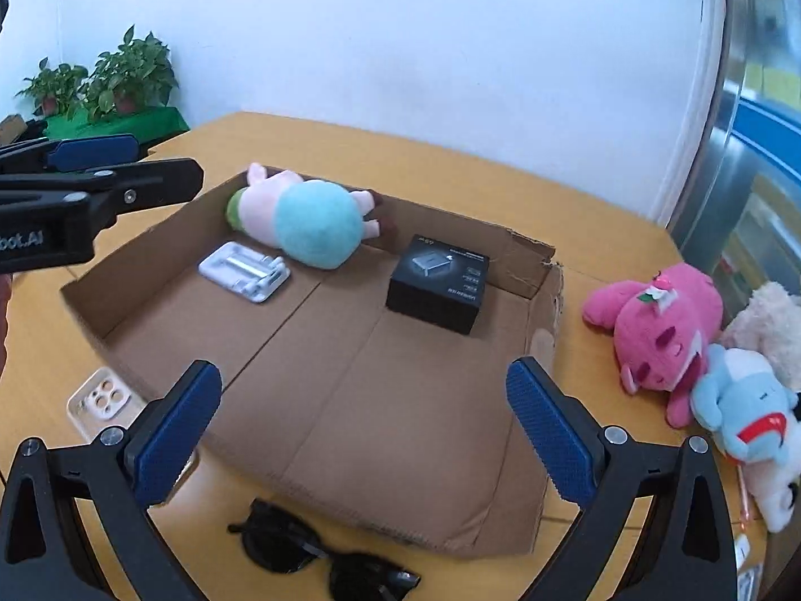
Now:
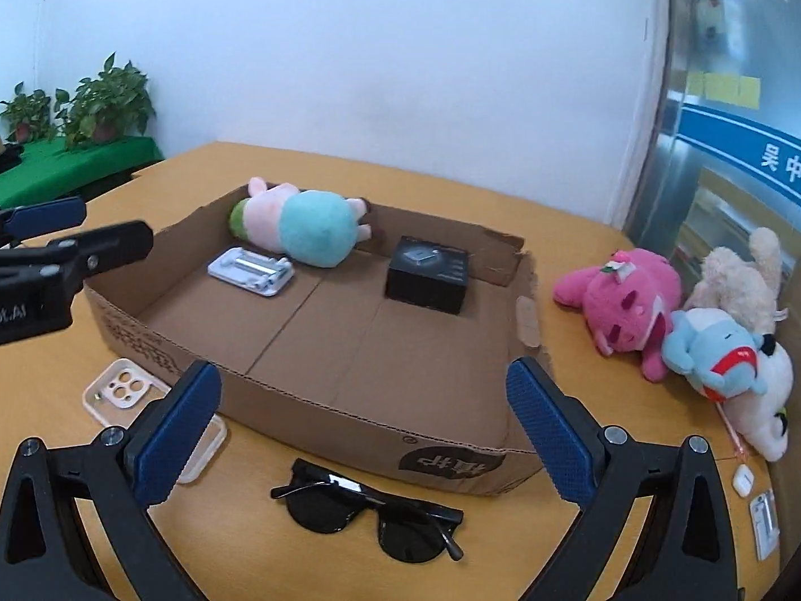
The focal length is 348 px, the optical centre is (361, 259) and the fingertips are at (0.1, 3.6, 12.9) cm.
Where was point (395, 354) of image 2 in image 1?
[386, 382]
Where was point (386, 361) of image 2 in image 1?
[375, 389]
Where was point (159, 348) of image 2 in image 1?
[128, 367]
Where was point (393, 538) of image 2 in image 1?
[346, 588]
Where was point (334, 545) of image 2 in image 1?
[283, 586]
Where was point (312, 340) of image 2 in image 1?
[297, 358]
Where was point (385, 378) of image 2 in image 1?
[370, 410]
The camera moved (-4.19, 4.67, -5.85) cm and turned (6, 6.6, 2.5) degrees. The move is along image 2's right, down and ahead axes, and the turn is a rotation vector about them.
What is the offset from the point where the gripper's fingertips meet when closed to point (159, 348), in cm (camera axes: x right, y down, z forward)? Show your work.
In image 1: (128, 367)
Lens distortion: too large to triangulate
Depth by eye ≈ 24.0 cm
Right of the camera ≈ -16.3 cm
Down from the camera ≈ 7.1 cm
Offset = (right, down, depth) - fingertips = (-16.3, 7.1, 24.0) - (0.1, 3.6, 12.9) = (-16.4, 3.5, 11.1) cm
Would closing now pinch that exact spot? no
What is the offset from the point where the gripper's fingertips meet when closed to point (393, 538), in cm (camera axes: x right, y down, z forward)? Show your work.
In image 1: (346, 588)
Lens distortion: too large to triangulate
Depth by eye ≈ 19.1 cm
Right of the camera ≈ 2.3 cm
Down from the camera ≈ 20.2 cm
Offset = (right, down, depth) - fingertips = (2.3, 20.2, 19.1) - (0.1, 3.6, 12.9) = (2.2, 16.6, 6.2) cm
Would closing now pinch that exact spot? no
